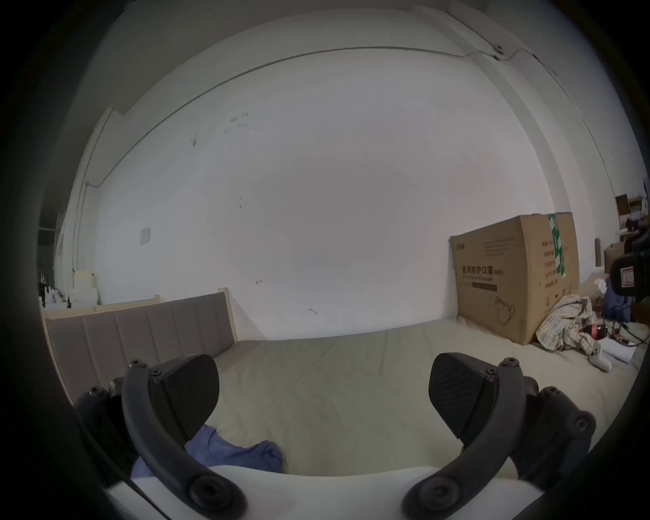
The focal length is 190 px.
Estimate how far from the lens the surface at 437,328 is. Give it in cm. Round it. ~87cm.
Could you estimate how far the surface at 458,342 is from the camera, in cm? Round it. ~65cm.
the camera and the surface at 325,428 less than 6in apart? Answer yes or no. No.
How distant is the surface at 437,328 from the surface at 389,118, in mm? ~1435mm.
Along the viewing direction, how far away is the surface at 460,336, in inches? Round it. ~28in.
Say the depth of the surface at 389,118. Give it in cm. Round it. ~111cm.
